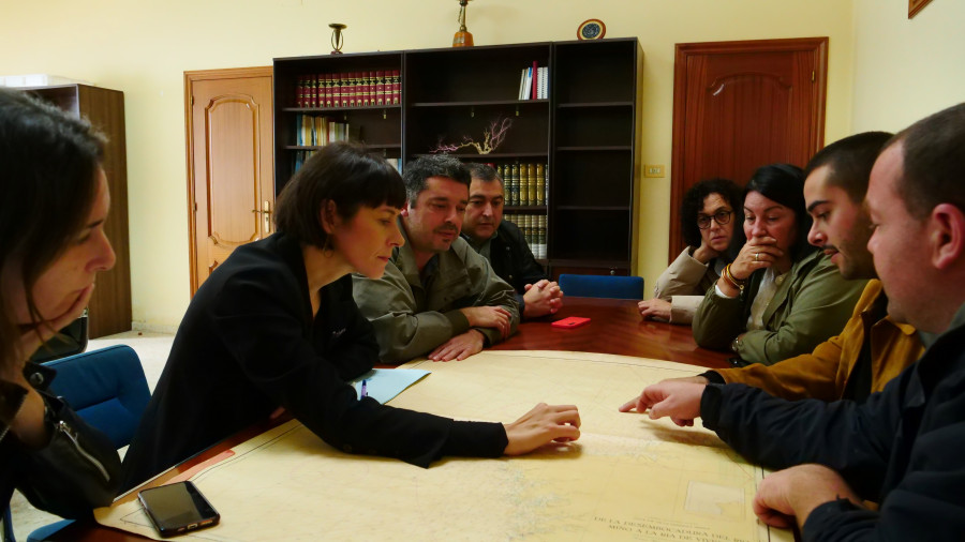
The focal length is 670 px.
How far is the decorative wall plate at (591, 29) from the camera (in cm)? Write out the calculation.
Opposite edges: (577, 30), (606, 30)
Real span ≈ 20.3 cm
Span in pixels = 606 − 577 = 29 px
Distance from the camera = focal length × real span / span in pixels = 670 × 20.3 / 29 = 469.0 cm
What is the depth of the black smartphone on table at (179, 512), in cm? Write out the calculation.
Opposite edges: (138, 492), (219, 521)
Real span ≈ 11.6 cm
Span in pixels = √((219 − 138)² + (521 − 492)²) = 86 px
Distance from the camera = focal length × real span / span in pixels = 670 × 11.6 / 86 = 90.4 cm
